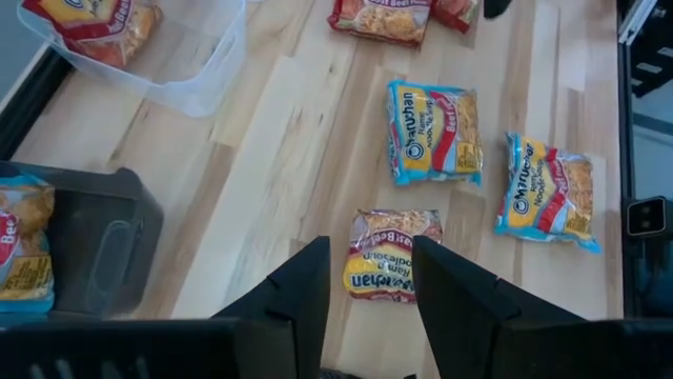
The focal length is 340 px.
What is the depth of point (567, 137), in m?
0.48
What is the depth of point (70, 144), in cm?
38.5
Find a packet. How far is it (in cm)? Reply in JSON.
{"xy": [545, 214], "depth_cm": 40.2}
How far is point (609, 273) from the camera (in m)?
0.42
